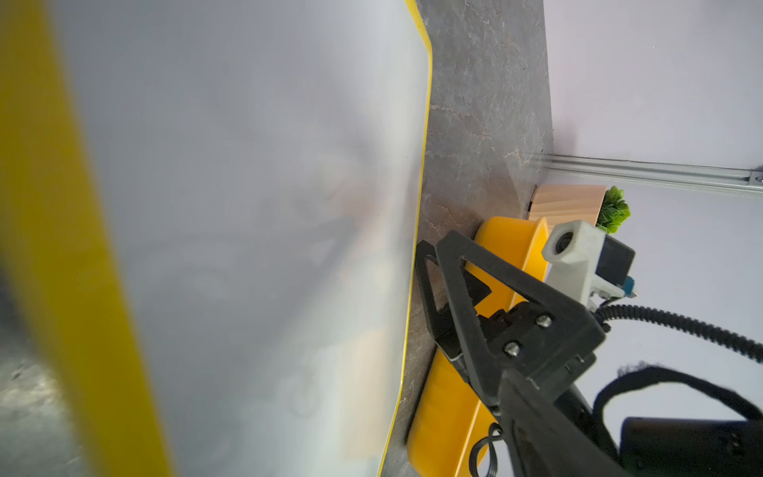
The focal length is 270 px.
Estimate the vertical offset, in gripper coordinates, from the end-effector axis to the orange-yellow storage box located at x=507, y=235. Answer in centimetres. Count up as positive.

-5.6

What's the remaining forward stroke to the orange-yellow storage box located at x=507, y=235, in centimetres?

22.0

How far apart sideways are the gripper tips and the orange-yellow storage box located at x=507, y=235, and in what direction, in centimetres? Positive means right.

+14.6

